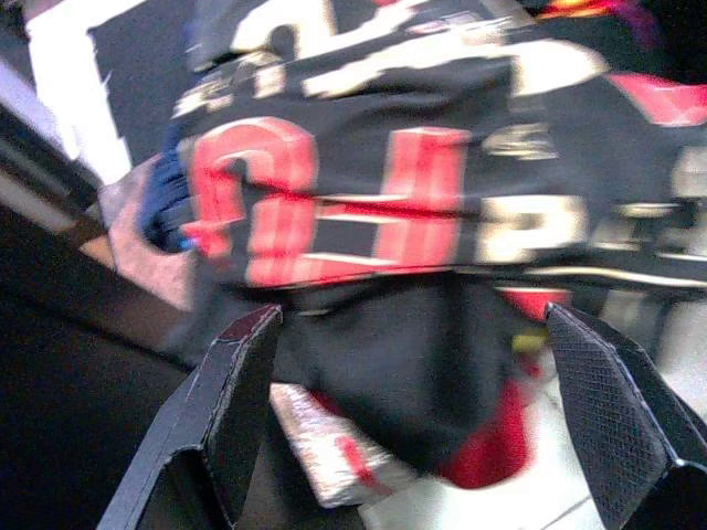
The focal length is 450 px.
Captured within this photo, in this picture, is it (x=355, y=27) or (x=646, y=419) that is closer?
(x=646, y=419)

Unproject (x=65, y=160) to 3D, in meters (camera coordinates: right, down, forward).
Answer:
(-0.601, -0.217, 0.920)

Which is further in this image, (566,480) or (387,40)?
(566,480)

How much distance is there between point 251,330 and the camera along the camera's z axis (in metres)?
0.093

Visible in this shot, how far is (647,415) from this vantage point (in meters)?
0.072

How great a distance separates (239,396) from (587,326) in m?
0.071

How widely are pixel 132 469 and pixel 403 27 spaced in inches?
8.34

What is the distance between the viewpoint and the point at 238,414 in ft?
0.269

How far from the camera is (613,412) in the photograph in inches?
3.19

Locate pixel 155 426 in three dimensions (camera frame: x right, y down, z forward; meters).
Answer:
(-0.033, 0.026, 0.073)

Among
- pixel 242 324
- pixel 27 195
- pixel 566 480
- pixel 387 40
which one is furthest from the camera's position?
pixel 27 195

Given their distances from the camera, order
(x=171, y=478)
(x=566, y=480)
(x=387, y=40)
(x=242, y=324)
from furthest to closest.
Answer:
(x=566, y=480)
(x=387, y=40)
(x=242, y=324)
(x=171, y=478)

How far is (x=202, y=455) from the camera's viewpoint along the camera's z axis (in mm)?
69

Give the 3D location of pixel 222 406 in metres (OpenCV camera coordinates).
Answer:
(-0.023, 0.023, 0.076)

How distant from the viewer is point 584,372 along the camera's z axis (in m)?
0.094

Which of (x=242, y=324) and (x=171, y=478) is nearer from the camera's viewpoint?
(x=171, y=478)

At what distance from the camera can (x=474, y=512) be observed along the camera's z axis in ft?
2.137

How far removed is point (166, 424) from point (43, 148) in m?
1.048

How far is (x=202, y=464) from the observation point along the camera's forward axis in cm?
6.9

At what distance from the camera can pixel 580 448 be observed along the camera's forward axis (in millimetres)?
93

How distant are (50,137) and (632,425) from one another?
1117 mm
